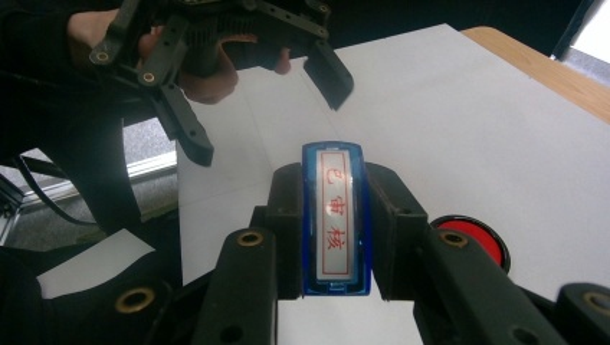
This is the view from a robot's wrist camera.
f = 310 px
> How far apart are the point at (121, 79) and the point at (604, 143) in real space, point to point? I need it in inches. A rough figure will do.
They're about 18 in apart.
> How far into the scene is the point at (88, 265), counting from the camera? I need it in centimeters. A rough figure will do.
It's 33 cm away.
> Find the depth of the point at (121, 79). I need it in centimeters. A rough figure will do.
Its depth is about 15 cm.
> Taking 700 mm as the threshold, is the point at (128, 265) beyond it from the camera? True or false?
false
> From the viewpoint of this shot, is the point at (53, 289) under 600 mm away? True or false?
true
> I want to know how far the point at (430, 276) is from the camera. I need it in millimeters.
It's about 70 mm away.
